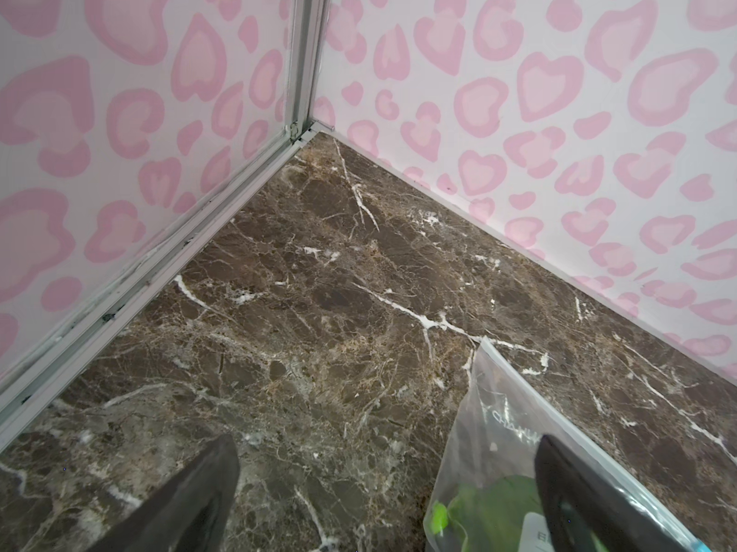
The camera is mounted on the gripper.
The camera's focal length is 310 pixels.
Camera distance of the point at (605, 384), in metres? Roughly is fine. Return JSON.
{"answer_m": 0.41}
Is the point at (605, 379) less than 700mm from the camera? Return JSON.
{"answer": true}
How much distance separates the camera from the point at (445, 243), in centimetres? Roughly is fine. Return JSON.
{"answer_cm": 45}
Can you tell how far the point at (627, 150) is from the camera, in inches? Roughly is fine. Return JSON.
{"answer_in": 15}
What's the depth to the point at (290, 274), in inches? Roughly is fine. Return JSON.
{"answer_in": 14}
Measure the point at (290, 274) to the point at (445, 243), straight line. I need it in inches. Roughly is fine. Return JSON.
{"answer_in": 9}
